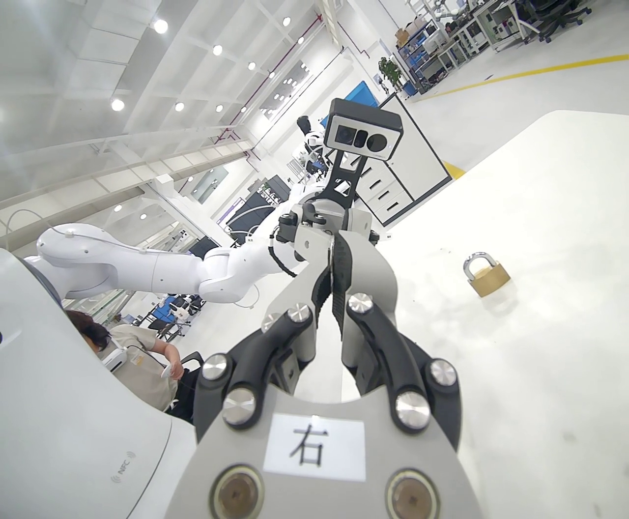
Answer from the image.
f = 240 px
<question>From where the camera is, is pixel (405, 175) the more distant one compared to the brass padlock at (484, 276)? (Y/N)</question>
<answer>Y.</answer>
<question>So how far is pixel (405, 175) from the brass padlock at (484, 276) in meters? Just the number.</question>
<answer>2.14</answer>
<question>Find how much deeper pixel (392, 27) is than pixel (132, 49) in this image. In meters, please. Just the number.</question>
<answer>2.15</answer>
<question>How much extra depth does pixel (230, 24) have over pixel (468, 110) in meters? Just the number.</question>
<answer>0.68</answer>
